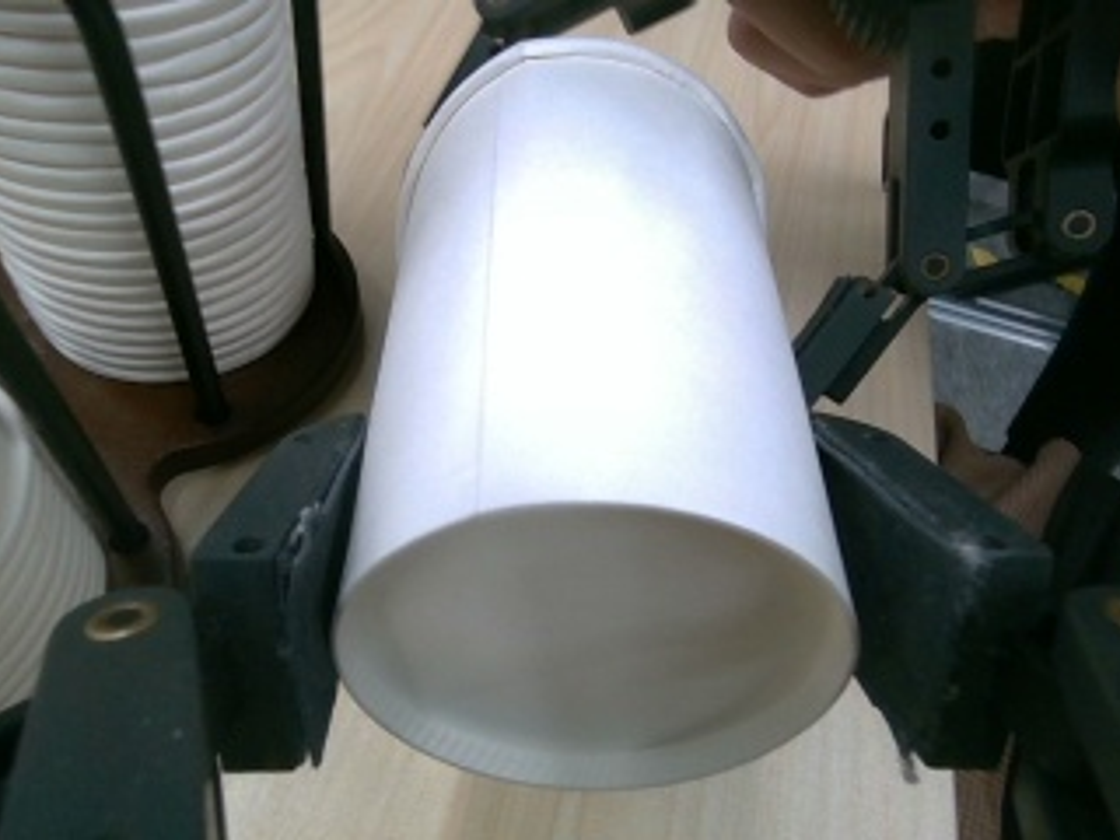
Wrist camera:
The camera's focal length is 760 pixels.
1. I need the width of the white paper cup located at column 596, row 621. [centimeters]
approx. 5 cm
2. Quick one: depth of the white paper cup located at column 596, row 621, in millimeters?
approx. 73 mm
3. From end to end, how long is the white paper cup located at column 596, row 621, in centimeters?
approx. 10 cm
